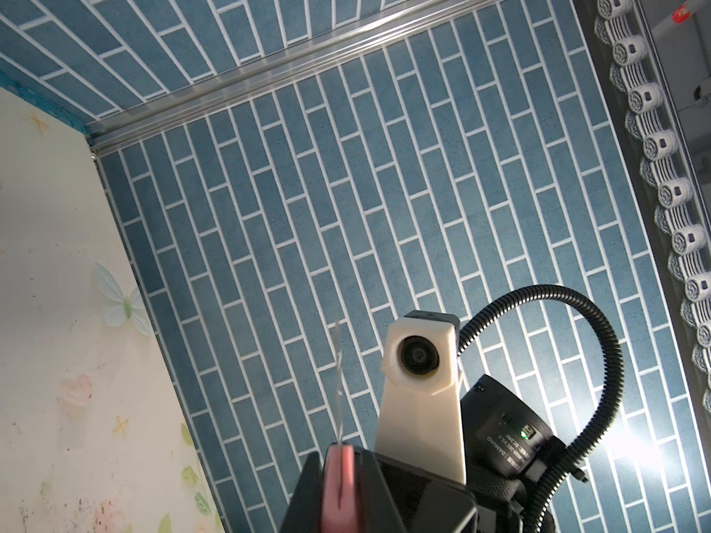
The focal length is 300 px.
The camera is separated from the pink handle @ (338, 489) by 6.9 cm.
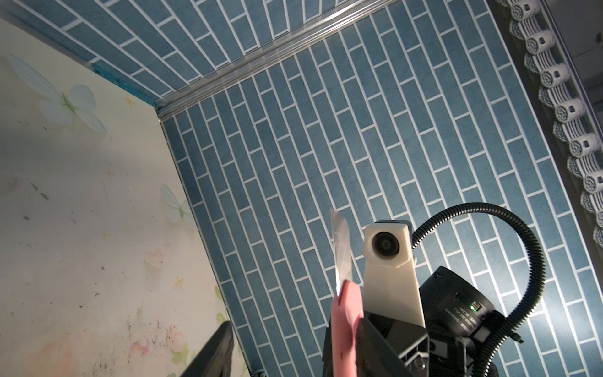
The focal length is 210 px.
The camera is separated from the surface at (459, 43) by 50.3 cm.
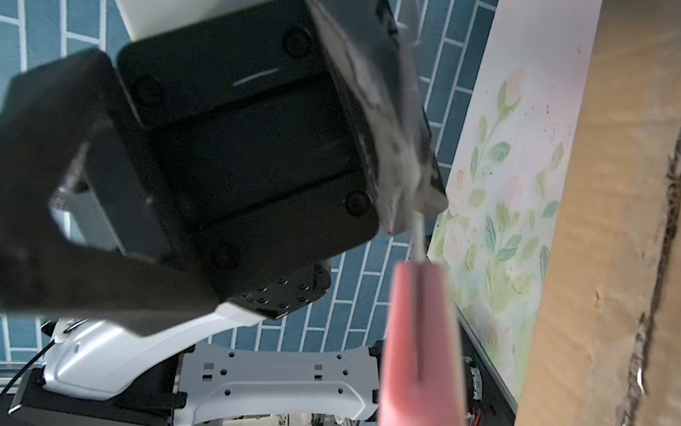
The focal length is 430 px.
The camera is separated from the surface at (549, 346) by 18.6 cm.
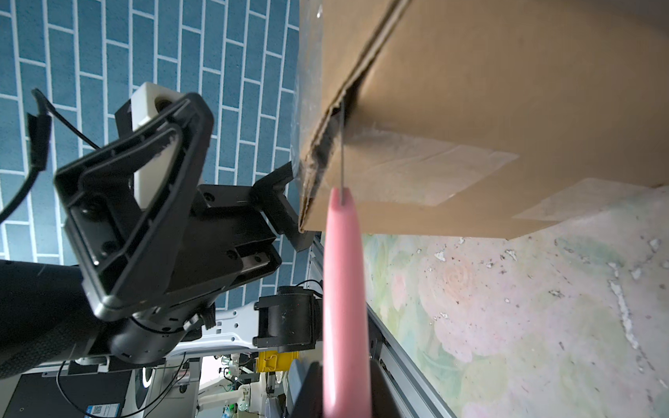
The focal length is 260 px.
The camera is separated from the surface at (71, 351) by 15.6 cm.
